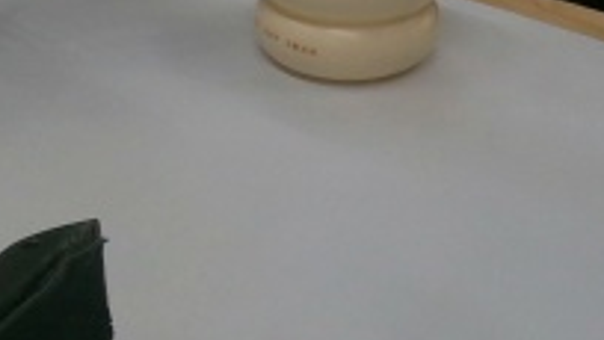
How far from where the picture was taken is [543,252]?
24.2 cm

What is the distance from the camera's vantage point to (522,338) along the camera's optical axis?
209 mm

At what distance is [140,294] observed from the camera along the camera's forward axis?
22.5 cm

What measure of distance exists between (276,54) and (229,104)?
0.138ft

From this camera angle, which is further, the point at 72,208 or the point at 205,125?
the point at 205,125

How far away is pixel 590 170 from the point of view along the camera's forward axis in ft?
0.937

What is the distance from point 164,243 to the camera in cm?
24.6

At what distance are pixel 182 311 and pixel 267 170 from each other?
3.40 inches

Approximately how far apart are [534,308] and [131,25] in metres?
0.295

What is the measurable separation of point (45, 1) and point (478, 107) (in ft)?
0.947

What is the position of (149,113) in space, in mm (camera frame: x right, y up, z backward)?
(-75, 27, -322)

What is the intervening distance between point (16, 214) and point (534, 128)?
0.778 ft

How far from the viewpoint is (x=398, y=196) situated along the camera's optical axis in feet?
0.885

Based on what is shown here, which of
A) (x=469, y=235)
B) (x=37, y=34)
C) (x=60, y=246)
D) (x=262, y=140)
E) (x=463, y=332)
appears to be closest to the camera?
(x=60, y=246)

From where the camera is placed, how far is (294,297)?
22.4 cm

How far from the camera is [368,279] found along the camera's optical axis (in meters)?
0.232

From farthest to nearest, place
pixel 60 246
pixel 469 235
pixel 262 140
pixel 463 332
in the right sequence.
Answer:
pixel 262 140 → pixel 469 235 → pixel 463 332 → pixel 60 246

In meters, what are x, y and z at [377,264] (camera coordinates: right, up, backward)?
(0.028, -0.035, -0.237)

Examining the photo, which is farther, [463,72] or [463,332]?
[463,72]

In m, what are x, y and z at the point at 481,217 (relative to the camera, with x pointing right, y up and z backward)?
(0.073, -0.019, -0.259)

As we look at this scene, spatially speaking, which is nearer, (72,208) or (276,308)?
(276,308)

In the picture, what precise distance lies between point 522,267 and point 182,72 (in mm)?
209

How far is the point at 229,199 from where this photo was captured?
0.268 meters
